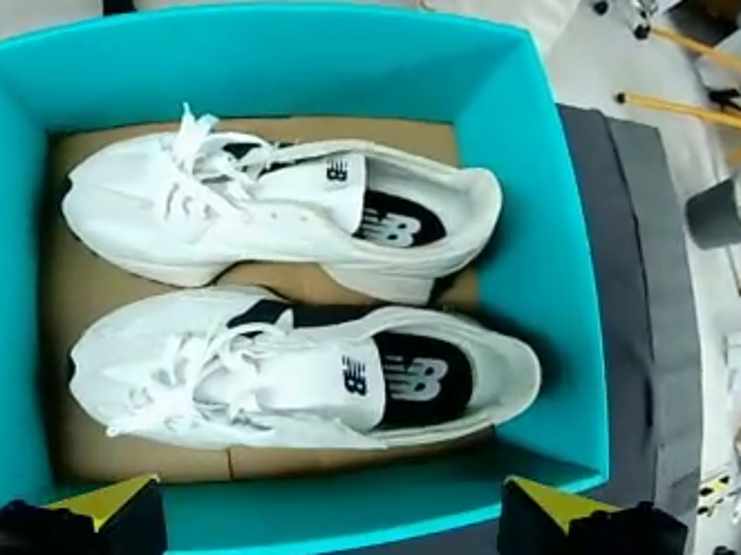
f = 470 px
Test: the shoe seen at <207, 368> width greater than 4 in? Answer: no
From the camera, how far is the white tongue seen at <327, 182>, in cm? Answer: 25.6 cm
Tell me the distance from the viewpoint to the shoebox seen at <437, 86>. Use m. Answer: 0.327 m
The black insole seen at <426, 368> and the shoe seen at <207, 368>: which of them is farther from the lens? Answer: the black insole
